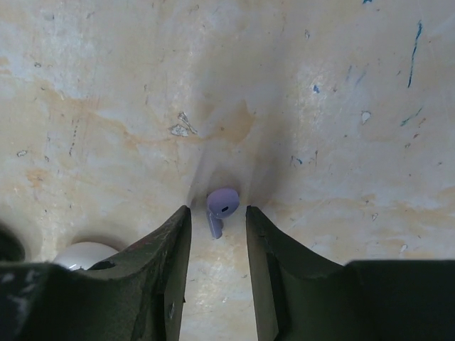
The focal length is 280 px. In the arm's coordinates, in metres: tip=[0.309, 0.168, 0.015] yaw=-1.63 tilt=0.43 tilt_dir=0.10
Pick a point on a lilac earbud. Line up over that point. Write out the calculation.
Lilac earbud: at (223, 202)
Going straight down, the gripper lands at: (220, 210)
Error right in the image ≈ 0.002 m
Error up in the image ≈ 0.006 m
Image right, in the arm's axes = (cos(yaw), sin(yaw)) = (cos(-1.63), sin(-1.63)) = (-0.059, -0.998)
Image up, in the arm's axes = (-sin(yaw), cos(yaw)) = (0.998, -0.059)
Move = error right × image right + error up × image up = 0.002 × (-0.059, -0.998) + 0.006 × (0.998, -0.059) = (0.006, -0.002) m
New position = tip + move = (0.309, 0.168) + (0.006, -0.002) = (0.315, 0.166) m
Length of the move = √(0.006² + (-0.002)²) = 0.006 m
Already lined up (within 0.02 m)? 0.006 < 0.02, so yes
